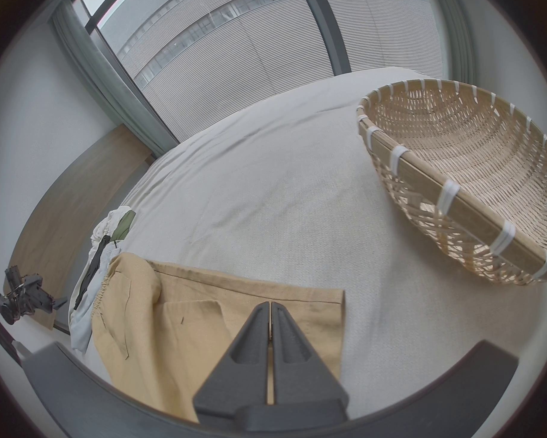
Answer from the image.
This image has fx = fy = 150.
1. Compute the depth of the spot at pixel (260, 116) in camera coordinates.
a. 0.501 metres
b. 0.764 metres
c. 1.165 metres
a
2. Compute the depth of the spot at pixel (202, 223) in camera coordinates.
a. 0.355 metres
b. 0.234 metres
b
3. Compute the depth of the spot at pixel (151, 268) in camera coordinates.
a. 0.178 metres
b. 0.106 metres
a
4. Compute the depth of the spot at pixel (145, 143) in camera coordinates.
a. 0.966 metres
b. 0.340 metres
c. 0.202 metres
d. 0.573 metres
a
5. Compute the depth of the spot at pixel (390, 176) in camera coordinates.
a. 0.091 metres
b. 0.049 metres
a
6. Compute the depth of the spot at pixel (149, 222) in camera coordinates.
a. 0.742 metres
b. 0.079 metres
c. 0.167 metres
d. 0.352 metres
d
